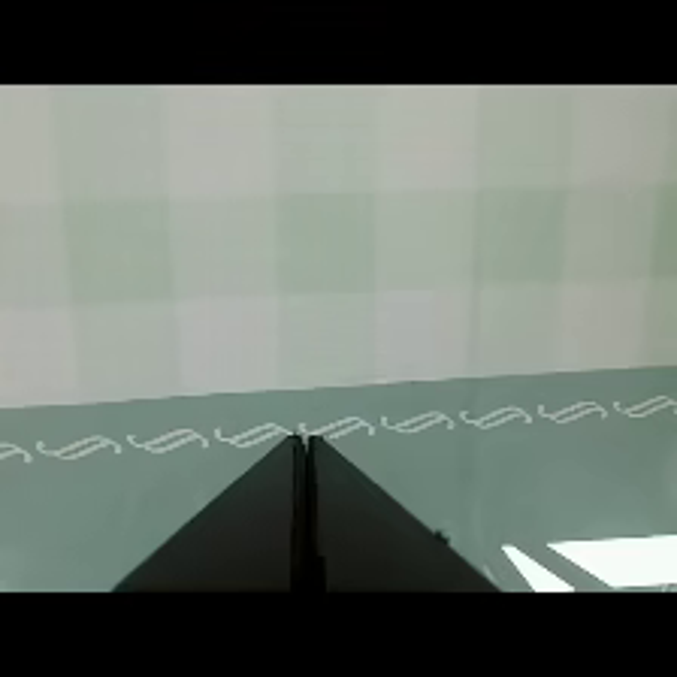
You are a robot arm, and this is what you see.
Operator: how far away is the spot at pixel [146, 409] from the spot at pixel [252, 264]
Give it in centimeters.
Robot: ~7.4 centimeters
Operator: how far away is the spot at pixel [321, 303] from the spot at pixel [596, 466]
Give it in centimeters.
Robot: ~15.1 centimeters
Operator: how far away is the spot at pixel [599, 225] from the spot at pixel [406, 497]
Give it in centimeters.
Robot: ~14.3 centimeters
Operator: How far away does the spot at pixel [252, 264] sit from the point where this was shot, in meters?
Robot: ~0.287 meters
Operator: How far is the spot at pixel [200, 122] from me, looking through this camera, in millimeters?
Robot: ~270 millimeters
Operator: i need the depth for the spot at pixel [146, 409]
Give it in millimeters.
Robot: ~298 millimeters
